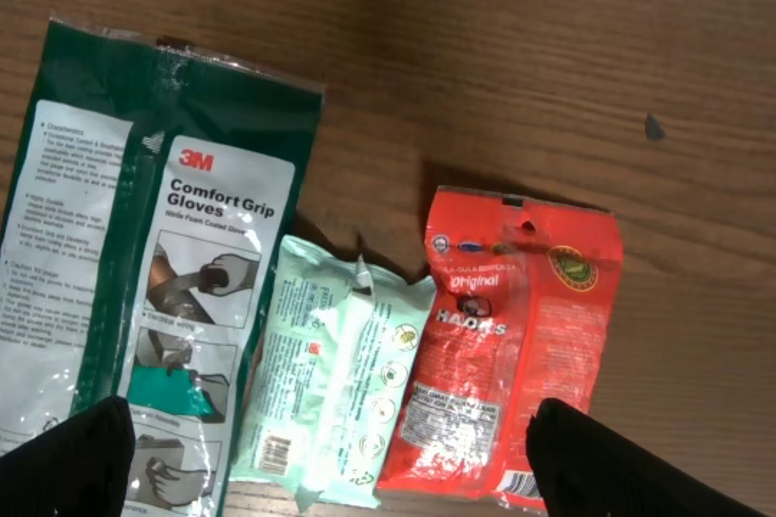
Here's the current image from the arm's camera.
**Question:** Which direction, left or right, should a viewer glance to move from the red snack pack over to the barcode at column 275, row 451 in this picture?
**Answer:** Left.

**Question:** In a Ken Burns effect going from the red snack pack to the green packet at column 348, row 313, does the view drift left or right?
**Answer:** Left.

